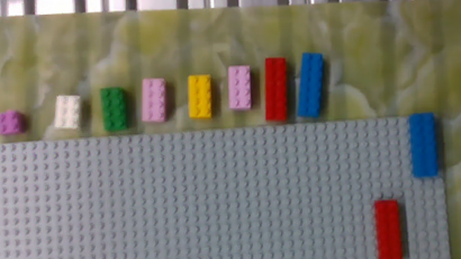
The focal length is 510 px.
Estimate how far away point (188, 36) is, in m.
0.40
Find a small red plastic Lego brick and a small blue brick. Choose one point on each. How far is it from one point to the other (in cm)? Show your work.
Small red plastic Lego brick: pixel (386, 206), depth ~ 38.3 cm
Small blue brick: pixel (312, 65), depth ~ 39.0 cm
Difference in the image plane ~ 12.1 cm
Depth difference = 39.0 - 38.3 = 0.7 cm
Straight-line distance = sqrt(difference in the image plane**2 + depth difference**2) = sqrt(12.1**2 + 0.7**2) = 12.1 cm
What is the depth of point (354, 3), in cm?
40.2
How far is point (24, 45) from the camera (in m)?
0.40
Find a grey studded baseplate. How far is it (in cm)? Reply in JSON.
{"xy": [121, 234], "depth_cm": 38.6}
